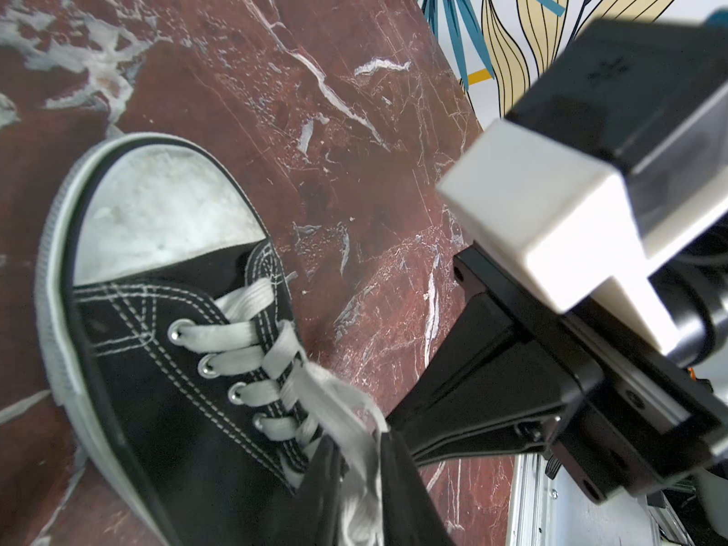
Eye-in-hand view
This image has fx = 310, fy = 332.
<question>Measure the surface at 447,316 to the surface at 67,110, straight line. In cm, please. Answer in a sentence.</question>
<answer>The segment joining the surface at 447,316 and the surface at 67,110 has a length of 29.5 centimetres.</answer>
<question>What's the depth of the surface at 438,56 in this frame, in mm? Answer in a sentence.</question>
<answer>Along the camera's viewing axis, the surface at 438,56 is 451 millimetres out.</answer>
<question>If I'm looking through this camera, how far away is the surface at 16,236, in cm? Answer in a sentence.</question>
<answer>The surface at 16,236 sits 11.4 centimetres from the camera.</answer>
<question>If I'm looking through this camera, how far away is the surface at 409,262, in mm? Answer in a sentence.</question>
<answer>The surface at 409,262 is at a depth of 283 millimetres.</answer>
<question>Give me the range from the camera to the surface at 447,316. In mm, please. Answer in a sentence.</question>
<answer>Looking through the camera, the surface at 447,316 is about 305 millimetres away.</answer>
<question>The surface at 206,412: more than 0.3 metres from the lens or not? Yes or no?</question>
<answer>no</answer>
